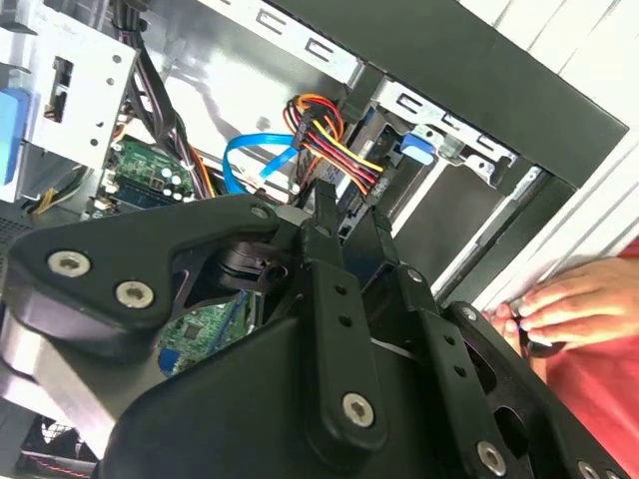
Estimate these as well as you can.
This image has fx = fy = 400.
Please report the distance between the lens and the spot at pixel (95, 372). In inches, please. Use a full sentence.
In camera coordinates, the spot at pixel (95, 372) has a depth of 2.6 in.
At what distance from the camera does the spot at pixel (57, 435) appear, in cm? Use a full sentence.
In camera coordinates, the spot at pixel (57, 435) has a depth of 34.0 cm.
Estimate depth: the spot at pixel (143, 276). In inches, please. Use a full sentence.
The camera sees the spot at pixel (143, 276) at a depth of 2.9 in.
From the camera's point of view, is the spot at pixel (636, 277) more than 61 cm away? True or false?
false
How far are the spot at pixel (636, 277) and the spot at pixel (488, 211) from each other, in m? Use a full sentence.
A string stretched from the spot at pixel (636, 277) to the spot at pixel (488, 211) would measure 0.334 m.
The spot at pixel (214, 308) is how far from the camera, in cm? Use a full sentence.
Seen from the camera, the spot at pixel (214, 308) lies at a depth of 43.4 cm.
